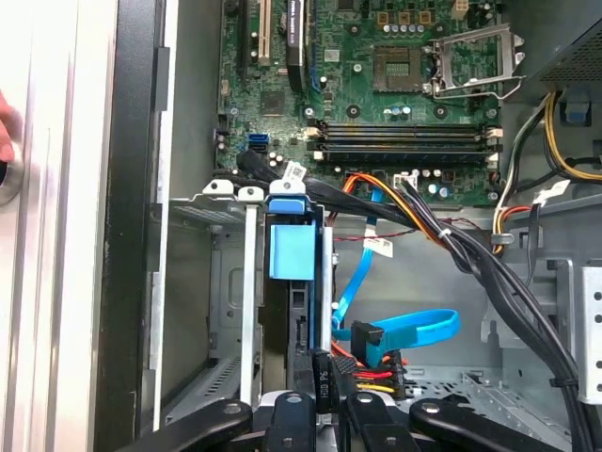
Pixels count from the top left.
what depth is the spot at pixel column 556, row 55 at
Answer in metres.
About 0.254 m.
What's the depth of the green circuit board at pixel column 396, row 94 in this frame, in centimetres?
I'd say 32.5 cm.
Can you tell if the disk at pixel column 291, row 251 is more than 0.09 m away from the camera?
Yes.
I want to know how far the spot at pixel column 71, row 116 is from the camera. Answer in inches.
The depth is 14.2 in.
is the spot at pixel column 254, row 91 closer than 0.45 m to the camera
Yes.
